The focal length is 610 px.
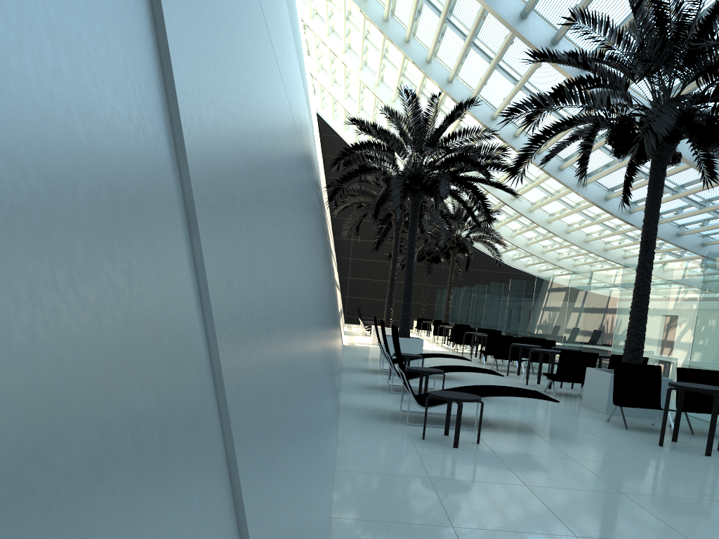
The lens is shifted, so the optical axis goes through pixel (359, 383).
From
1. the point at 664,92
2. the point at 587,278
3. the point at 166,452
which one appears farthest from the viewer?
the point at 587,278

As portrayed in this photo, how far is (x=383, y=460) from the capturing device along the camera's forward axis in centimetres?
556

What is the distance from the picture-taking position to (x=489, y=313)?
2360 cm

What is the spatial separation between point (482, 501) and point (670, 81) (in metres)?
8.24

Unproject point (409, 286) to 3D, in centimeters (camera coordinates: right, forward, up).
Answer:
(127, 1553, 245)

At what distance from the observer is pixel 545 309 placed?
17953 mm

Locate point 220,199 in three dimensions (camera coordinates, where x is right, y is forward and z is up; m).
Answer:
(-0.36, 1.58, 0.48)

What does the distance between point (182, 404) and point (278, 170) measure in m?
2.76

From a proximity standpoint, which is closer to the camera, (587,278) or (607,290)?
(607,290)

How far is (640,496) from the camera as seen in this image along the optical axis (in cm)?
513

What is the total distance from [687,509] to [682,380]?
4708 millimetres

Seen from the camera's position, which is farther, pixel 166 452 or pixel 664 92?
pixel 664 92

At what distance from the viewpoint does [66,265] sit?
688mm

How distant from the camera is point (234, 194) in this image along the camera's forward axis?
5.98 ft

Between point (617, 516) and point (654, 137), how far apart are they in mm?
5842

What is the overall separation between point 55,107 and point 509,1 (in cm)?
1682

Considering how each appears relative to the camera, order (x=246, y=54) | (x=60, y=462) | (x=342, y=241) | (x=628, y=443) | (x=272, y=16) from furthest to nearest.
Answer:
(x=342, y=241)
(x=628, y=443)
(x=272, y=16)
(x=246, y=54)
(x=60, y=462)

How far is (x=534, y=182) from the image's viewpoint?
23698mm

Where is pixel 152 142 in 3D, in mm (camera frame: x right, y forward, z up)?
(-371, 1098, 432)

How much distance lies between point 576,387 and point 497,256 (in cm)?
1650

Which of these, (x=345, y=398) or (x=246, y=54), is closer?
(x=246, y=54)

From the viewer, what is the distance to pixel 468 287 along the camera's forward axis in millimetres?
29097

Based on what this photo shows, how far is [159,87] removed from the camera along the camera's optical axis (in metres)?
1.20
